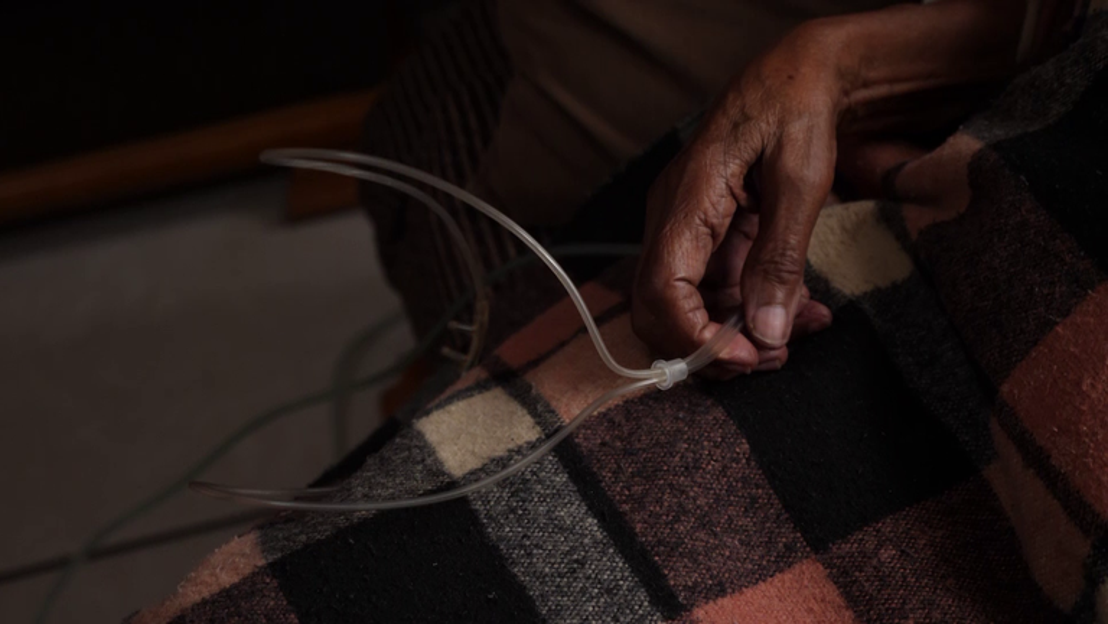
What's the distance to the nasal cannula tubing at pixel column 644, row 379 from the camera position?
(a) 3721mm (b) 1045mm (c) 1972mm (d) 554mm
(d) 554mm
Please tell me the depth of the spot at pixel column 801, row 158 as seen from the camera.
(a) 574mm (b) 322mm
(a) 574mm
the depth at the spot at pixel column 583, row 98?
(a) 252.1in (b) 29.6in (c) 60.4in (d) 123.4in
(b) 29.6in
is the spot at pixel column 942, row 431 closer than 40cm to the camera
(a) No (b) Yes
(a) No
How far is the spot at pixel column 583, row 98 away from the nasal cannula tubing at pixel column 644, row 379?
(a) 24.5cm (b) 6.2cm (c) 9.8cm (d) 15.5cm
(a) 24.5cm
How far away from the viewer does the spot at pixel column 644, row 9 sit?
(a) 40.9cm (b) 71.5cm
(b) 71.5cm
